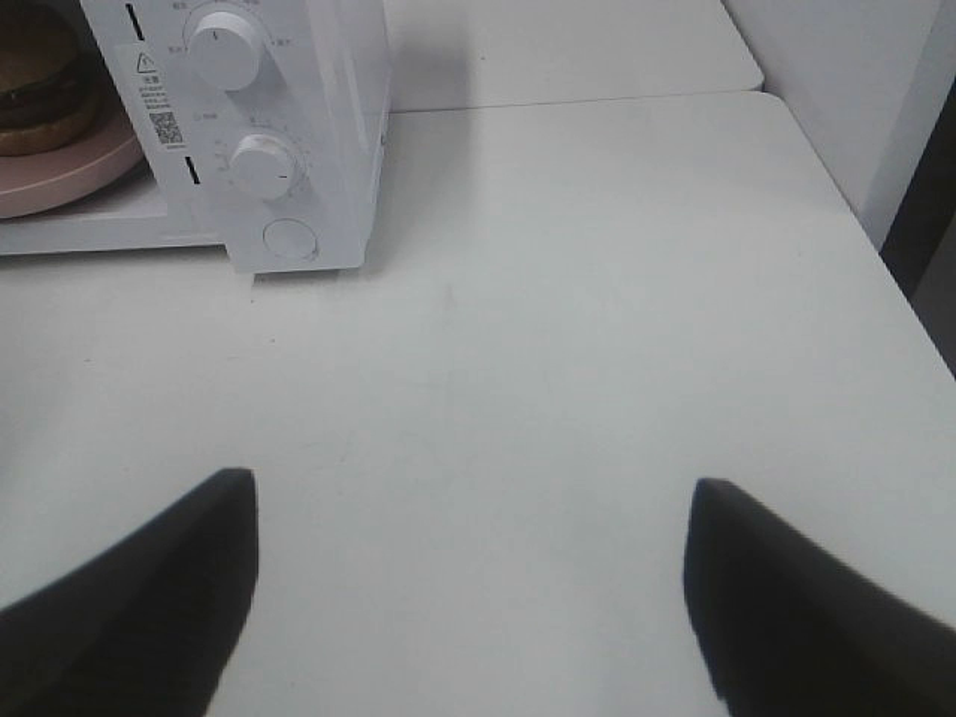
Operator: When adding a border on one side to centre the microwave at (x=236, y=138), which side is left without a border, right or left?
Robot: right
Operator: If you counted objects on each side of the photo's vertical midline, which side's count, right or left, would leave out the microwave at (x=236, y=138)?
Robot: right
